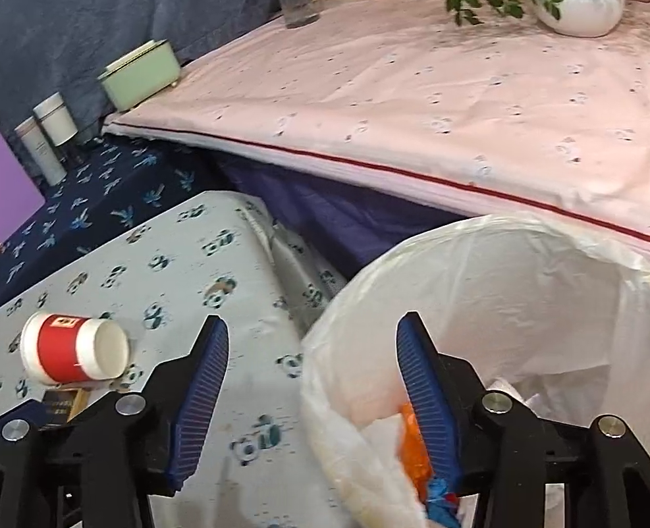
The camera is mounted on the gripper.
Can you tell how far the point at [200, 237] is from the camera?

42.9 centimeters

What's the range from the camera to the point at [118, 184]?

72.4 centimeters

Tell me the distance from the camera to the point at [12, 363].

37.1 centimeters

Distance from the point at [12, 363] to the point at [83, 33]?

85.6 centimeters

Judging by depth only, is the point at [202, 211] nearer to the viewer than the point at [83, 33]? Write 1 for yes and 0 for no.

1

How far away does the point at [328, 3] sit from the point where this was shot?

103.2 centimeters

